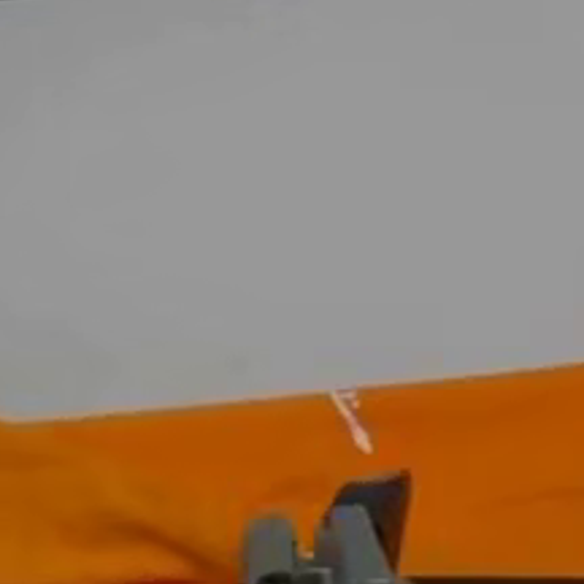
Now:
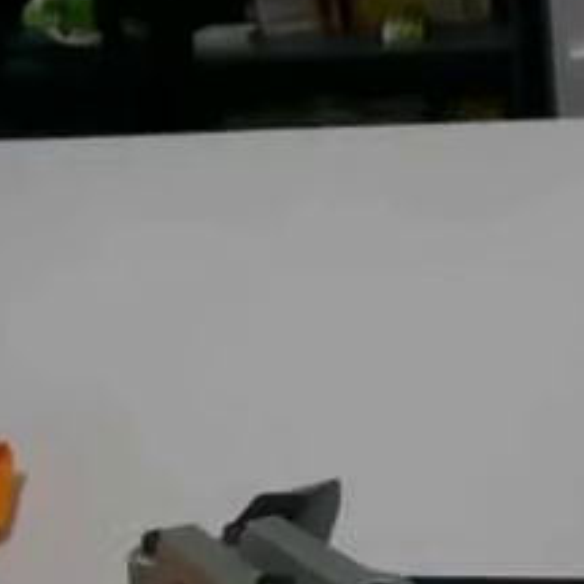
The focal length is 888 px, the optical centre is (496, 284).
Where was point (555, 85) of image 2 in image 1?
out of view
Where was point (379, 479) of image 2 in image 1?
[347, 323]
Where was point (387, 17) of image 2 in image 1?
out of view
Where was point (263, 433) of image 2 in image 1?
[240, 286]
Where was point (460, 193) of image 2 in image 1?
[422, 27]
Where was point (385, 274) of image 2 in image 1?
[349, 119]
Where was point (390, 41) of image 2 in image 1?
out of view
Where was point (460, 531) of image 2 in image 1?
[421, 366]
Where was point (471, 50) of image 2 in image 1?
out of view
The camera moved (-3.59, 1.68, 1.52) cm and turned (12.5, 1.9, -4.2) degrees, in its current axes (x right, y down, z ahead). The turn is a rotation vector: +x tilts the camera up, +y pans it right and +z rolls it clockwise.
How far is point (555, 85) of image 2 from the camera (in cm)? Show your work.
Same point in image 1: out of view, so can't triangulate
Depth ≈ 170.2 cm
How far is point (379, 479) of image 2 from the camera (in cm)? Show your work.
Same point in image 1: (347, 323)
Lens distortion: small
Without the rotation = (347, 323) rotated by (-12.5, -1.9, 4.2) degrees = (301, 510)
Disparity in x = 301 − 379 = -78 px
Pixels from centre = 301 − 496 = -195 px
Depth = (focal length × move right − pixels from centre × move ahead) / disparity = (888 × (-3.59) − (-195) × 1.52) / (-78) = (-3187.92 − (-296.4)) / (-78) = -2891.52 / (-78) = 37.1 cm
